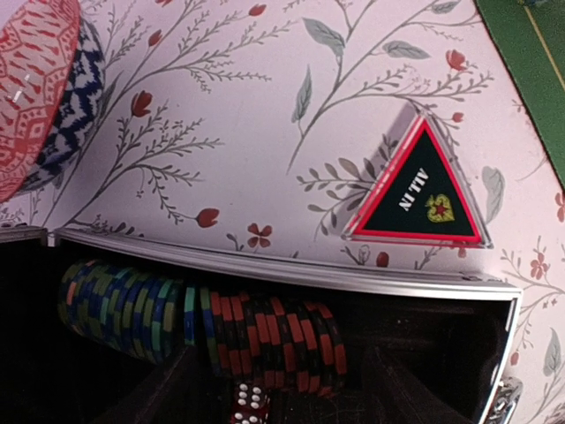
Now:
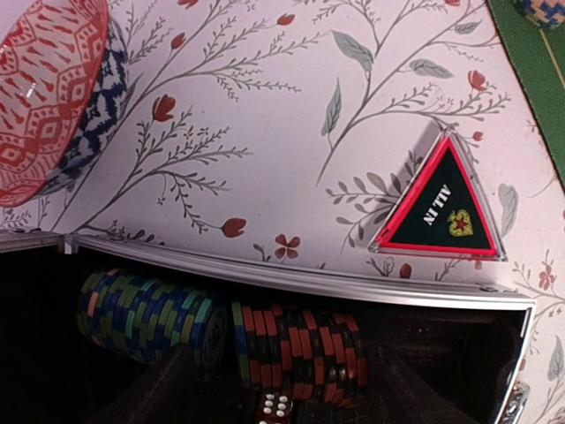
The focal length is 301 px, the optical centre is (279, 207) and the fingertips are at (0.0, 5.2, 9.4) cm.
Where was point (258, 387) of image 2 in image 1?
[229, 374]
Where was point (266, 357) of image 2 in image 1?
[233, 342]
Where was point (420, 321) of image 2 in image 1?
[399, 311]
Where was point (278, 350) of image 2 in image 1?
[245, 335]
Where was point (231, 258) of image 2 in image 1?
[206, 248]
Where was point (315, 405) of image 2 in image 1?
[291, 396]
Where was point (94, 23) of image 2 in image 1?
[74, 25]
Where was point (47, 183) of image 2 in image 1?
[27, 179]
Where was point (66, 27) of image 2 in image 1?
[49, 31]
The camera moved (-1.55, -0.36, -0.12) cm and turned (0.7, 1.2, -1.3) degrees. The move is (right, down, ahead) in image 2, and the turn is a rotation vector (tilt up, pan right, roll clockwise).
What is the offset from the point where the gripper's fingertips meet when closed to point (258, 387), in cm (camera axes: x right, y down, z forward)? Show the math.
Same point in image 1: (229, 374)
Lens distortion: too large to triangulate
Estimated depth: about 9.2 cm
Right of the camera: about -0.8 cm
Down from the camera: about 6.2 cm
From the fingertips = (right, down, depth) - fingertips = (-0.8, 6.2, 9.2) - (0.0, 5.2, 9.4) = (-0.8, 1.0, -0.2) cm
Between the fingers? yes
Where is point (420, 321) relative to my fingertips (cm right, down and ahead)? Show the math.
Same point in image 1: (399, 311)
Lens distortion: too large to triangulate
Estimated depth: about 11.6 cm
Right of the camera: about 6.2 cm
Down from the camera: about 5.0 cm
From the fingertips = (right, down, depth) - fingertips = (6.2, 5.0, 11.6) - (0.0, 5.2, 9.4) = (6.2, -0.2, 2.2) cm
Between the fingers? no
